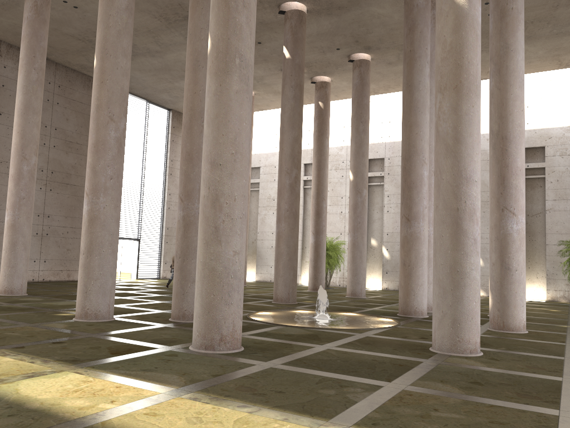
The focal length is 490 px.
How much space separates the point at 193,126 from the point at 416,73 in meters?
7.08

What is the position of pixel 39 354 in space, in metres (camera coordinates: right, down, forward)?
(-3.53, 2.02, 7.11)

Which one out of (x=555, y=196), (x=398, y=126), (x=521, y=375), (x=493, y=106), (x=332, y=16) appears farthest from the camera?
(x=398, y=126)

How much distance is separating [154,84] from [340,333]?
804 inches

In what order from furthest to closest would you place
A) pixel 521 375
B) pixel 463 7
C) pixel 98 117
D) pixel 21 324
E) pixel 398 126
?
pixel 398 126
pixel 98 117
pixel 21 324
pixel 463 7
pixel 521 375

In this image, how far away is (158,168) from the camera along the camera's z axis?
30.1 m

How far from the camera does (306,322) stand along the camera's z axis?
39.0ft

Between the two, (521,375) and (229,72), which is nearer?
(521,375)

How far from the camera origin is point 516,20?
12.1m

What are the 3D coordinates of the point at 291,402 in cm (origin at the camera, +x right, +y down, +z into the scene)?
(7, 198, 521)

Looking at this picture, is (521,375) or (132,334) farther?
(132,334)

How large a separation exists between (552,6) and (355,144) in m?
8.56

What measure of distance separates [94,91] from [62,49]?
523 inches

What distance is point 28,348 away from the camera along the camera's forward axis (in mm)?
7478

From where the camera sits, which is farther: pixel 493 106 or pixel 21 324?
pixel 493 106

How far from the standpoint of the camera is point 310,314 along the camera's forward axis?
13758mm

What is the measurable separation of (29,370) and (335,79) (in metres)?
21.2

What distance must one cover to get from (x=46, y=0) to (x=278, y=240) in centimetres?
1138

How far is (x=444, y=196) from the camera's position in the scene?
8.65m

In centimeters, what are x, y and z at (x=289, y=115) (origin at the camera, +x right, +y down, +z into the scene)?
(14, -341, 1713)

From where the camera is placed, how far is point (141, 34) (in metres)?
20.4

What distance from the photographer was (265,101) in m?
28.5

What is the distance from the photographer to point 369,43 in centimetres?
2041
